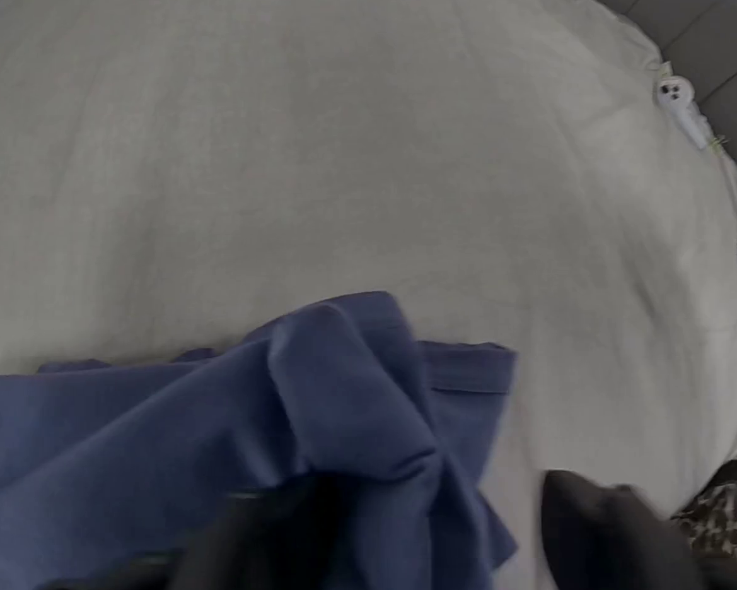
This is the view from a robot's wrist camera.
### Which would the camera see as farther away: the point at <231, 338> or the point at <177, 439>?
the point at <231, 338>

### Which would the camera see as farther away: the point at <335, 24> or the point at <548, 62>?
the point at <548, 62>

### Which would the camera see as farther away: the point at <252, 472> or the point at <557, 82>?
the point at <557, 82>

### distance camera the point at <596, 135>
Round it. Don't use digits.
twenty-eight centimetres

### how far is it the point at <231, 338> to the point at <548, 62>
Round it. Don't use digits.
forty centimetres

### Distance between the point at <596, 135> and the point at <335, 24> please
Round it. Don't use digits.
twenty-six centimetres

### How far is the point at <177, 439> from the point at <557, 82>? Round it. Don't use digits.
forty-two centimetres

